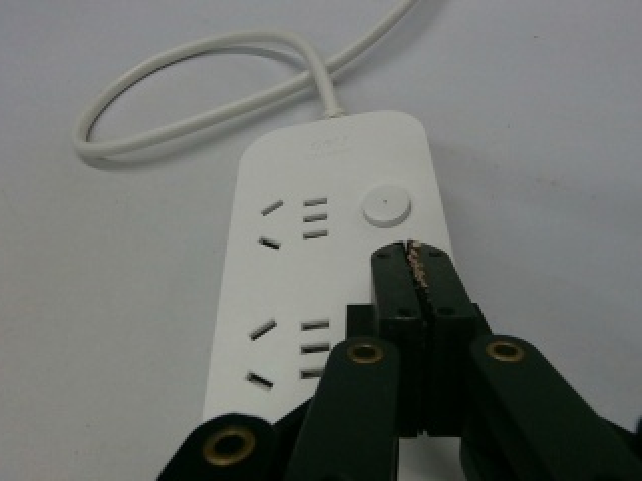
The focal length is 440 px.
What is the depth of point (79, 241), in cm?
18.9
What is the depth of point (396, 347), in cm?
7.0
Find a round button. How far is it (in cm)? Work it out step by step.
Location: (388, 205)
Edges: (362, 206), (410, 206)
Size in pixels = 410 − 362 = 48 px
True size ≈ 1.4 cm
Distance from the camera = focal length × true size ÷ size in pixels = 440 × 1.4 ÷ 48 = 12.8 cm
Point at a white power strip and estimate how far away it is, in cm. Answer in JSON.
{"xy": [328, 231], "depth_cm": 13.1}
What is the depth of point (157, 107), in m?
0.24
